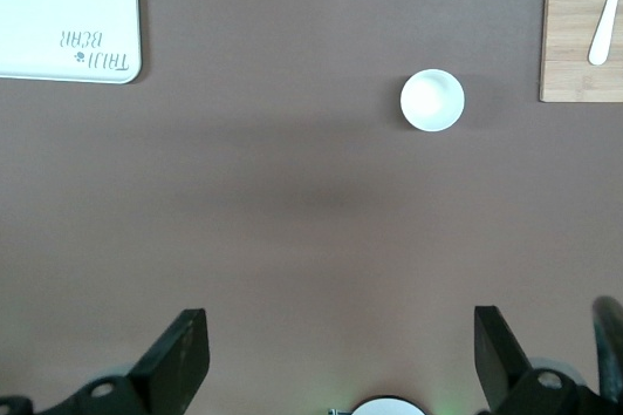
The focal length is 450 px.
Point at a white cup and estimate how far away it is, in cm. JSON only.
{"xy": [431, 94], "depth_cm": 59.8}
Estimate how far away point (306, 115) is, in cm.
65.1
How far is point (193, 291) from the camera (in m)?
0.723
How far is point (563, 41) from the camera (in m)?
0.590
